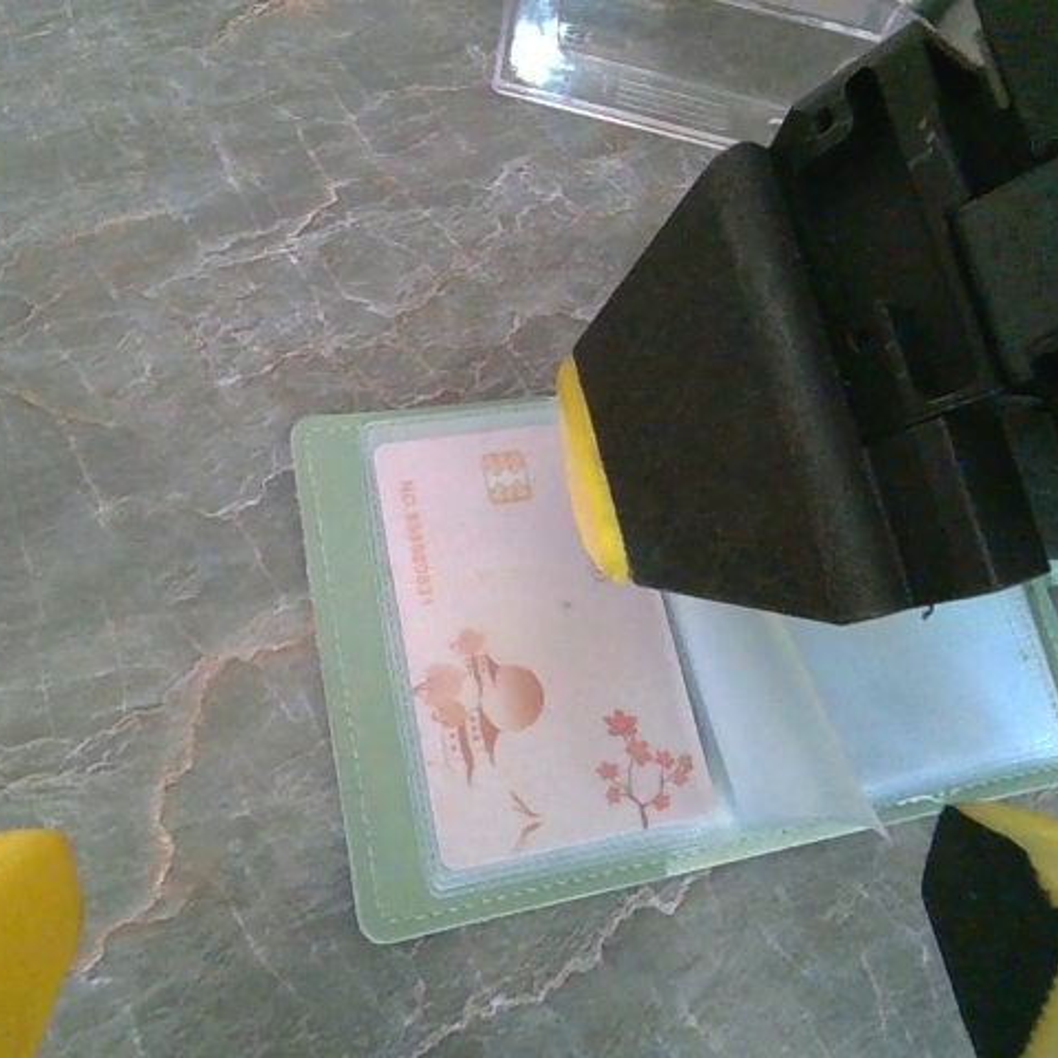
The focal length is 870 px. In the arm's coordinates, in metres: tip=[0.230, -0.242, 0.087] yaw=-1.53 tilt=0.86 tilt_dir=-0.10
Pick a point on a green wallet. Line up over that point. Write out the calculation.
Green wallet: at (933, 721)
Spot straight below the gripper: (443, 871)
Gap right in the image ≈ 0.102 m
Gap up in the image ≈ 0.029 m
Image right, in the arm's axes = (cos(yaw), sin(yaw)) = (cos(-1.53), sin(-1.53)) = (0.041, -0.999)
Image up, in the arm's axes = (-sin(yaw), cos(yaw)) = (0.999, 0.041)
Move = gap right * image right + gap up * image up = 0.102 * (0.041, -0.999) + 0.029 * (0.999, 0.041) = (0.033, -0.101) m
Goal = tip + move = (0.230, -0.242) + (0.033, -0.101) = (0.263, -0.343) m
Length of the move = sqrt(0.033^2 + (-0.101)^2) = 0.106 m
Lined up to begin with (within 0.02 m)? 0.106 >= 0.02, so no
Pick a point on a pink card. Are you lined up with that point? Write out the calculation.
Pink card: at (556, 726)
Spot straight below the gripper: (443, 871)
Gap right in the image ≈ 0.022 m
Gap up in the image ≈ 0.026 m
Image right, in the arm's axes = (cos(yaw), sin(yaw)) = (cos(-1.53), sin(-1.53)) = (0.041, -0.999)
Image up, in the arm's axes = (-sin(yaw), cos(yaw)) = (0.999, 0.041)
Move = gap right * image right + gap up * image up = 0.022 * (0.041, -0.999) + 0.026 * (0.999, 0.041) = (0.027, -0.021) m
Goal = tip + move = (0.230, -0.242) + (0.027, -0.021) = (0.257, -0.263) m
Length of the move = sqrt(0.027^2 + (-0.021)^2) = 0.034 m
Lined up (within 0.02 m)? 0.034 >= 0.02, so no
